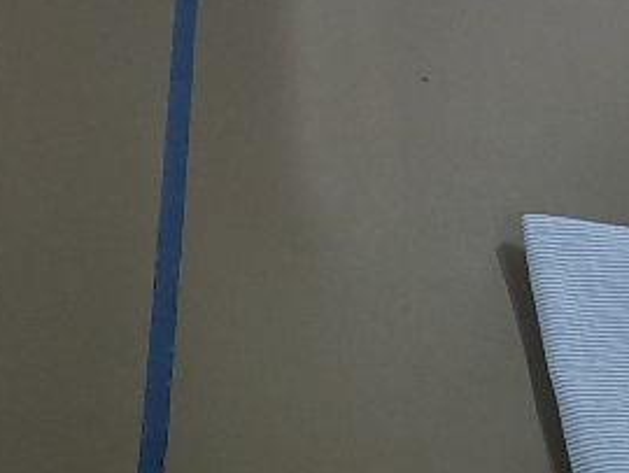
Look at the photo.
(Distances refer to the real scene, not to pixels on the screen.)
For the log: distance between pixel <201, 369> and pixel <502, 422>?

5.2 inches or so.

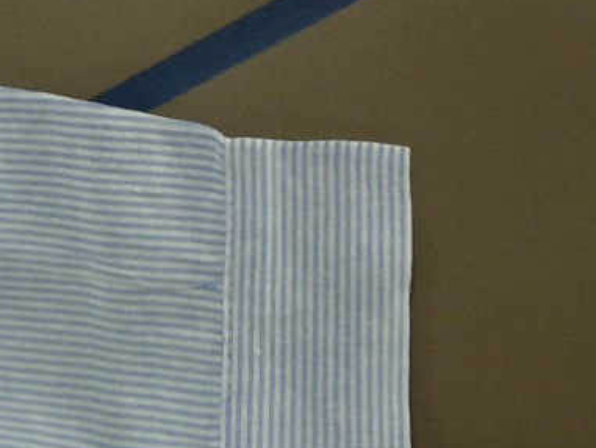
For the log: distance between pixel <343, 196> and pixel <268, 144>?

0.9 inches or so.

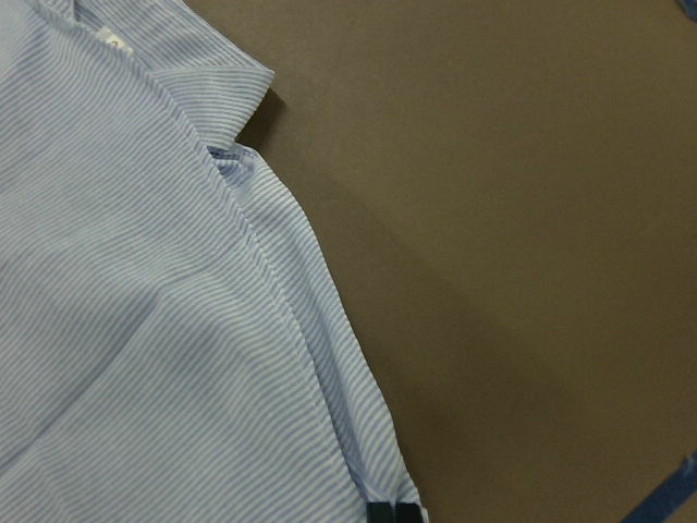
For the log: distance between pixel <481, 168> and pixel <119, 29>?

7.6 inches or so.

